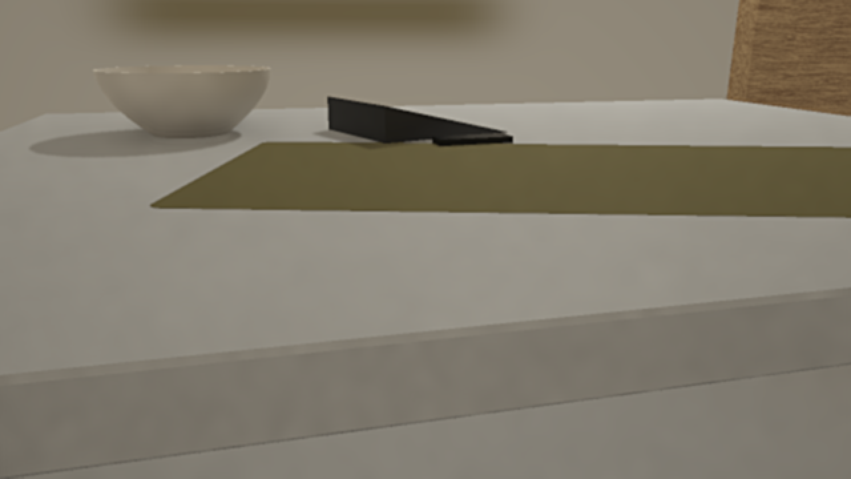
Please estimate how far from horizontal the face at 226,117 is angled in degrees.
45°

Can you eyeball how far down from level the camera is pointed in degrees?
17°

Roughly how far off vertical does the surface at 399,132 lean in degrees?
0°

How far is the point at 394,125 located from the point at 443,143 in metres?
0.043 m

